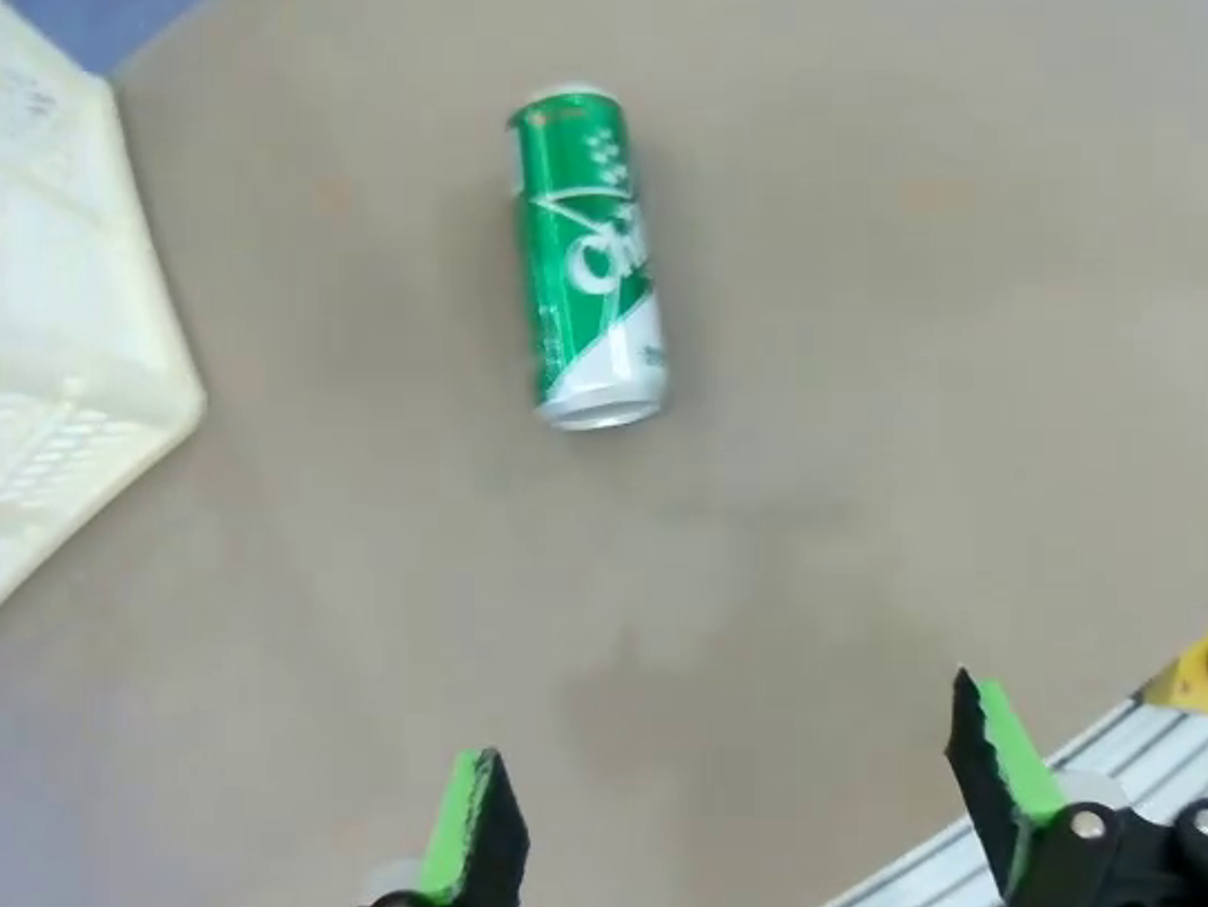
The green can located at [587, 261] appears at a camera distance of 11.3 in.
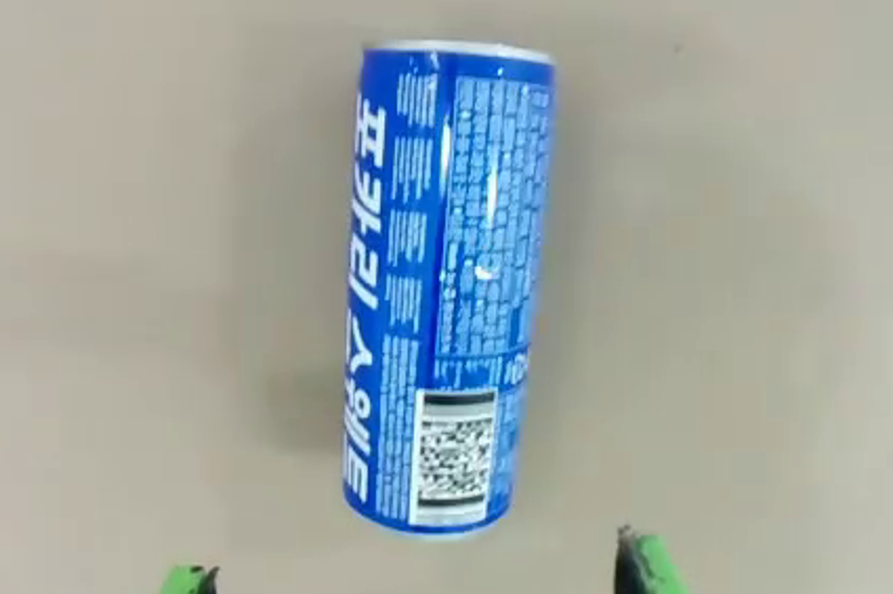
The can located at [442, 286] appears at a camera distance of 7.3 in.
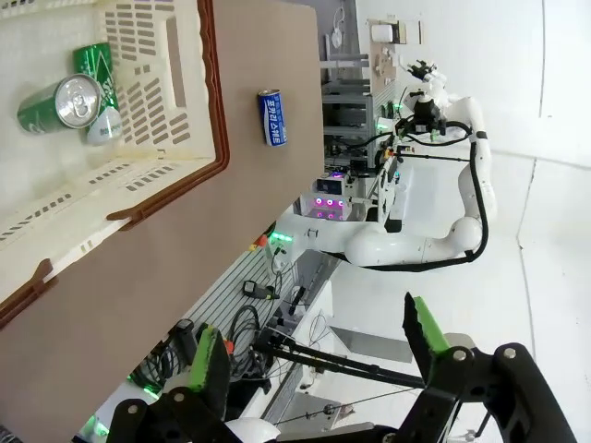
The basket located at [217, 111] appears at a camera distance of 13.2 in.
